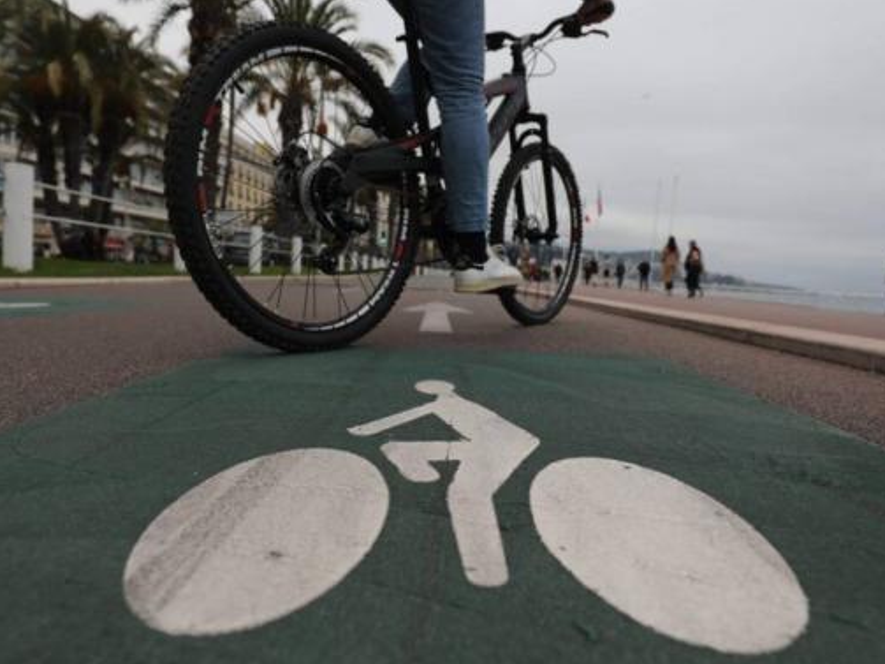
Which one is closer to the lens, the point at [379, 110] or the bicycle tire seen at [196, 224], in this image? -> bicycle tire seen at [196, 224]
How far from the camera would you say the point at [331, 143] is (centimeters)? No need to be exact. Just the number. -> 198
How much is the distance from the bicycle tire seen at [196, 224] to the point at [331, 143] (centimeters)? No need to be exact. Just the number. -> 49
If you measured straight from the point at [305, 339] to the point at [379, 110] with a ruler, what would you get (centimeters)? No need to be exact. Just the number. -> 65
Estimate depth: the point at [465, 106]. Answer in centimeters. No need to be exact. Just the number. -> 196
